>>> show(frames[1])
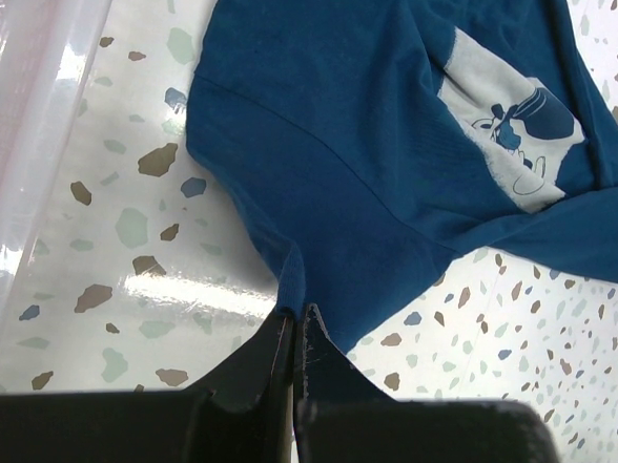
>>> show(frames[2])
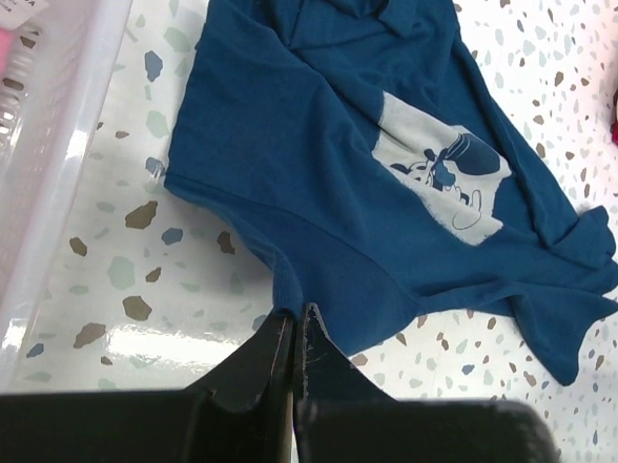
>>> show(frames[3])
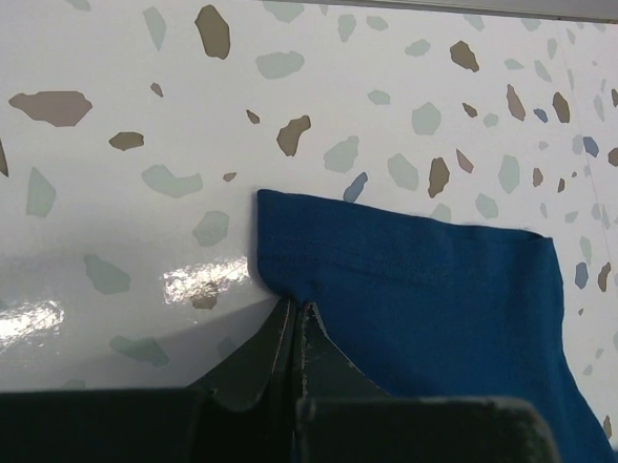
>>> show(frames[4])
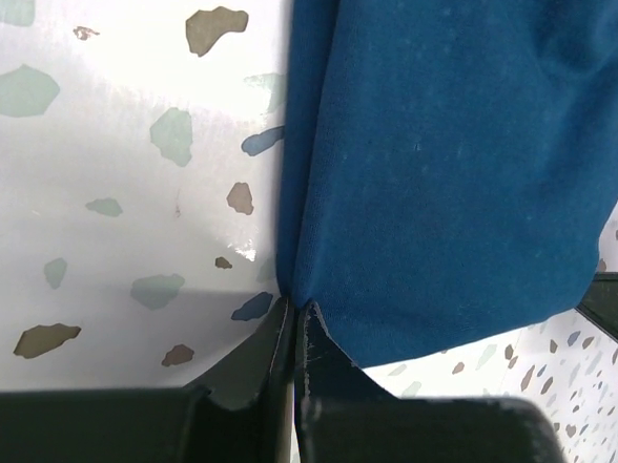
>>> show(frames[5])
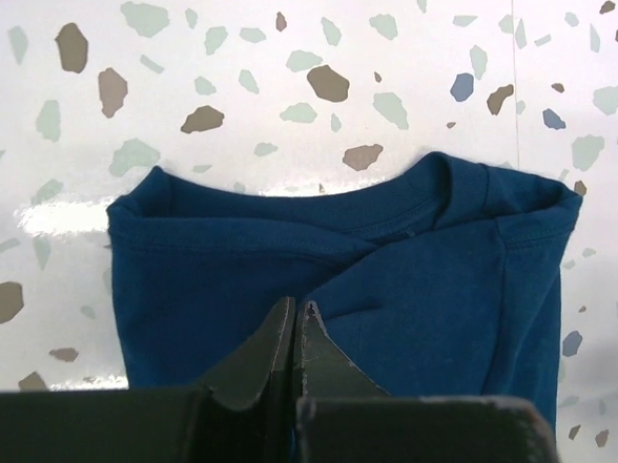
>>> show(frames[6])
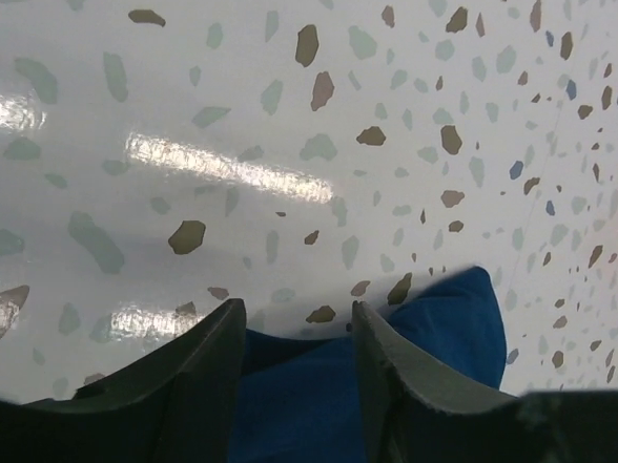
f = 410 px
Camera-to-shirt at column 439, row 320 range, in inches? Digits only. 10.1
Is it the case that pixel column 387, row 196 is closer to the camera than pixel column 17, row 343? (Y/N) N
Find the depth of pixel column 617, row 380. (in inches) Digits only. 17.1
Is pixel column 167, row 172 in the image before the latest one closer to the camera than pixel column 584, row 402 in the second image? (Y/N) Y
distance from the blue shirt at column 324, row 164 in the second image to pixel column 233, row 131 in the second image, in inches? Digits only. 2.9
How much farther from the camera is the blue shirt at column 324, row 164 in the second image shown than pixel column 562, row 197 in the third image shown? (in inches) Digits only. 4.0
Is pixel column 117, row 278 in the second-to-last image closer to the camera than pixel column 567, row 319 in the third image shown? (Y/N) Y
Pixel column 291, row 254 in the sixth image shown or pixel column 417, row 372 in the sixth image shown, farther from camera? pixel column 291, row 254 in the sixth image shown
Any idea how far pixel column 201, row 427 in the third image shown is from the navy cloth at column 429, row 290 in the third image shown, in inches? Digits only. 6.1
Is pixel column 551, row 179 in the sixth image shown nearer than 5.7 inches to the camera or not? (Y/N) N
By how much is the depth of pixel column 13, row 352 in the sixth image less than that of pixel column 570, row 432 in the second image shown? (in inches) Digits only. 14.3
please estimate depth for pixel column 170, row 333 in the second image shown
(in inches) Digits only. 12.0
